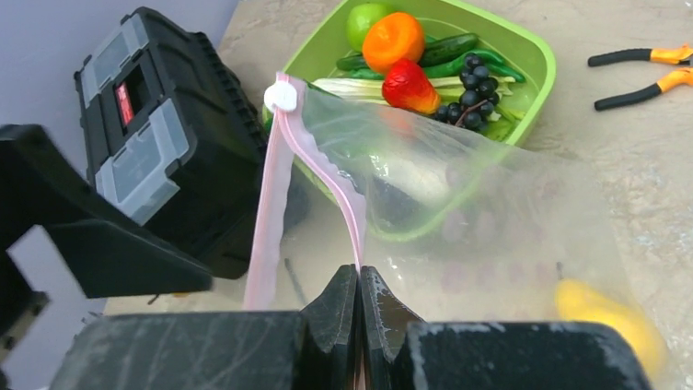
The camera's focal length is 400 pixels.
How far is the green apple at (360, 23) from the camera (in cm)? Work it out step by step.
True size: about 6.7 cm
Edge pixels: (348, 39), (378, 2)
Apparent size = sqrt((378 - 348)^2 + (39 - 2)^2) = 48 px
Depth = focal length * true size / apparent size = 400 * 6.7 / 48 = 55.8 cm
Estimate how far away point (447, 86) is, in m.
0.520
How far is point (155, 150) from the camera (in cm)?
44.9
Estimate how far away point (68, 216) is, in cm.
20.0
